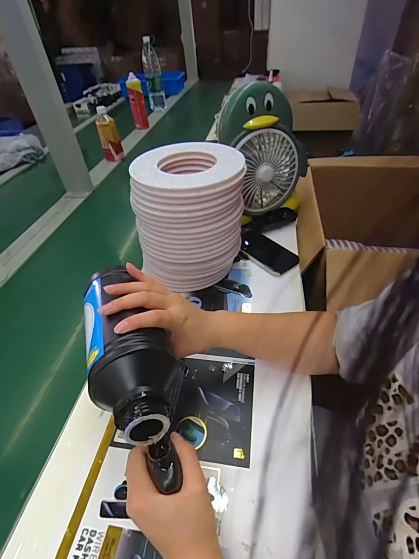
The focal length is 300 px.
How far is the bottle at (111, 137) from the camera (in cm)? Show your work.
Endpoints: (101, 106), (116, 162)
Real span ≈ 22.1 cm
Span in the image = √((116 − 101)² + (162 − 106)²) = 58 px
Distance = focal length × real span / span in the image = 300 × 22.1 / 58 = 114.3 cm
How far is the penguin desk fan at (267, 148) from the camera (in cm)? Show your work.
Endpoints: (239, 87), (283, 203)
Real span ≈ 29.5 cm
Span in the image = √((283 − 239)² + (203 − 87)²) = 124 px
Distance = focal length × real span / span in the image = 300 × 29.5 / 124 = 71.4 cm
